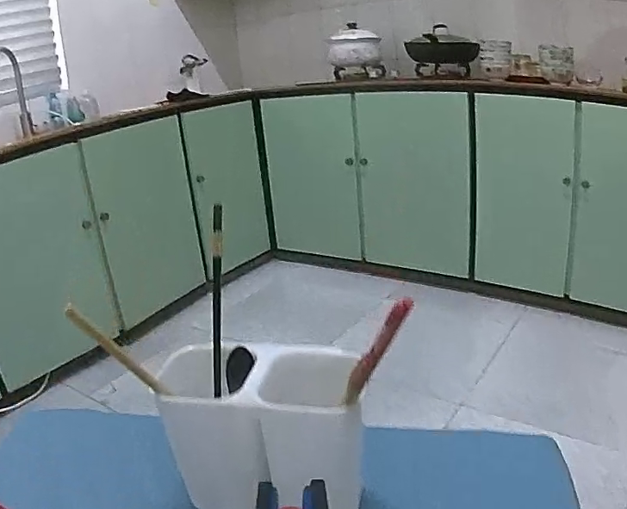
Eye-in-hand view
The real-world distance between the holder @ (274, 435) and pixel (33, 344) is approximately 1.42 m.
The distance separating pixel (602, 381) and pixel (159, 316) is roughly 1.57 m.
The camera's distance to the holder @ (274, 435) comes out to 0.34 m.
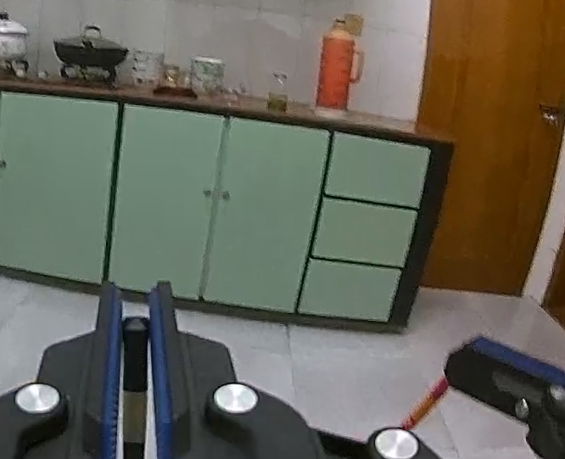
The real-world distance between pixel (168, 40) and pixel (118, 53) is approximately 0.33 m.
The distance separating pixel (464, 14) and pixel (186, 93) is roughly 1.38 m.
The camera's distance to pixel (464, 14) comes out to 2.18 m.
